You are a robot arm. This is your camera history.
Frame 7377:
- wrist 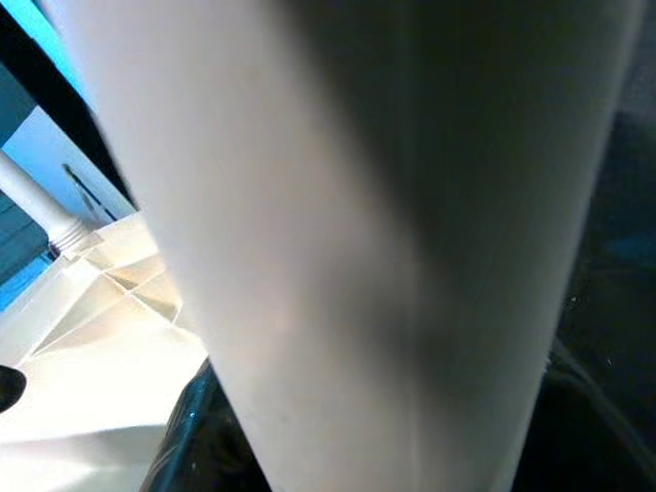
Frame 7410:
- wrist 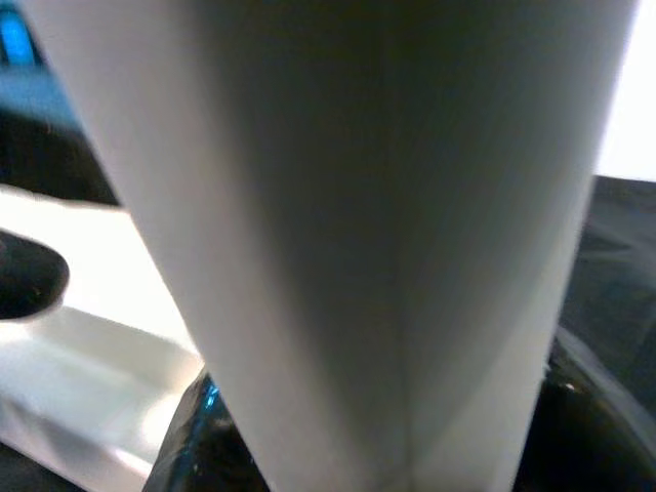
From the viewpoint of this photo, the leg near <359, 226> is 4.3 centimeters away.
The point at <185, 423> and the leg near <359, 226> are 4.4 centimeters apart.
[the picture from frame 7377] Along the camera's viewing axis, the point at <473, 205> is 4.8 centimeters out.
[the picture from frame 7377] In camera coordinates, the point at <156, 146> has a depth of 5.0 centimeters.
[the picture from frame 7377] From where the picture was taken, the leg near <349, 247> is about 4.8 centimeters away.
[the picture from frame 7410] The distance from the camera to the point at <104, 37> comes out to 4.1 centimeters.
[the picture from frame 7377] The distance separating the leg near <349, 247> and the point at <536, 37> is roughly 3.0 centimeters.
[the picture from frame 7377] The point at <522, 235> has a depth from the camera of 5.2 centimeters.
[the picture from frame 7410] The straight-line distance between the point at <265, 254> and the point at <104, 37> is 2.7 centimeters.
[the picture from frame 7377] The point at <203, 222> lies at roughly 5.2 centimeters from the camera.
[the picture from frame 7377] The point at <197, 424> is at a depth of 6.1 centimeters.
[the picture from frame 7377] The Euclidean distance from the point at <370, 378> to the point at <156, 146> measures 4.0 centimeters.
